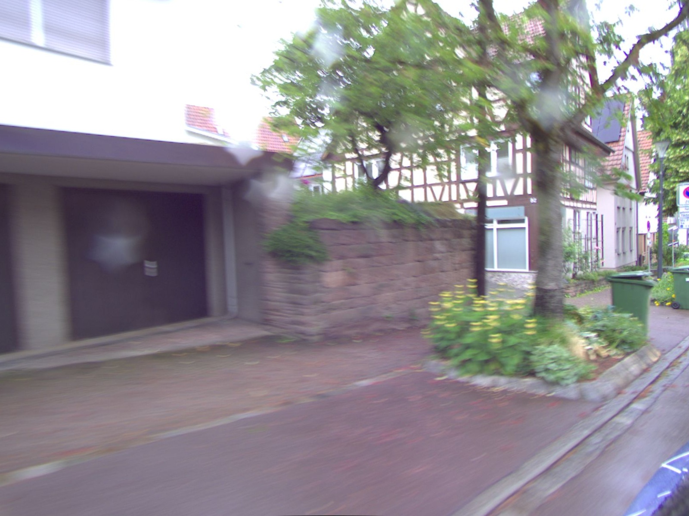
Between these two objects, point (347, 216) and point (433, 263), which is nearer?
point (347, 216)

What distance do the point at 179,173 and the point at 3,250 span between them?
2.64 meters

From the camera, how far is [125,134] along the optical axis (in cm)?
550

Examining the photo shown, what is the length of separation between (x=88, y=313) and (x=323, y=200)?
165 inches

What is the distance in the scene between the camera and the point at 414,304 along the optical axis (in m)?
8.02

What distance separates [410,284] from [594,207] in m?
16.6

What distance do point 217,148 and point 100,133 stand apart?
5.09 ft

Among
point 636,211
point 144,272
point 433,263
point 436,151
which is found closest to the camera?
point 436,151

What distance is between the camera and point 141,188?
286 inches

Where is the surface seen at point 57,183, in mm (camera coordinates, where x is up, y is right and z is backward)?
(1081, -4357, -6350)

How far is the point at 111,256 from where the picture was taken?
6.89 meters

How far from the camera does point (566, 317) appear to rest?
6896mm

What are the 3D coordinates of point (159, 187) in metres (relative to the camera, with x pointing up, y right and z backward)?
(1.21, -3.31, -7.52)

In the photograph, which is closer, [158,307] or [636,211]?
[158,307]

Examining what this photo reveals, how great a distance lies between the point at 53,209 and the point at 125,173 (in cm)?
116

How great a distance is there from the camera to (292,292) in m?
6.67

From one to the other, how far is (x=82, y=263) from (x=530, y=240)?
519 inches

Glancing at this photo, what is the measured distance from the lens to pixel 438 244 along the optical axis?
27.7 feet

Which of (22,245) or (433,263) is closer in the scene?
(22,245)

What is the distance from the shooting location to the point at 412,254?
796cm

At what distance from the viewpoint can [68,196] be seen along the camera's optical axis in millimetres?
6431

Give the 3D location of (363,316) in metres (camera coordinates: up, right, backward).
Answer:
(-0.94, 0.32, -7.19)

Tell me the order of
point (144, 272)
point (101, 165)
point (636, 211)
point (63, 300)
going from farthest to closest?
point (636, 211) > point (144, 272) > point (63, 300) > point (101, 165)
